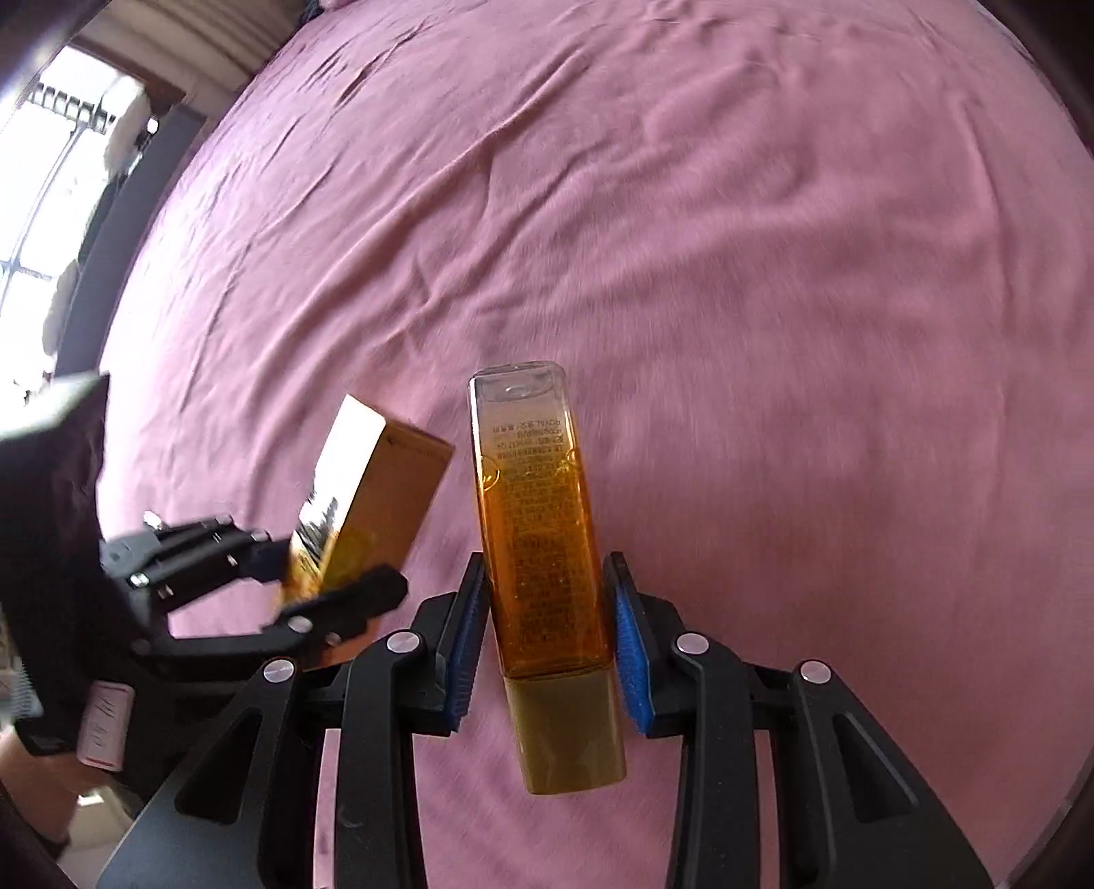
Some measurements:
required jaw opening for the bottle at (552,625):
2.9 centimetres
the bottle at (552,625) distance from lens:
10.2 centimetres
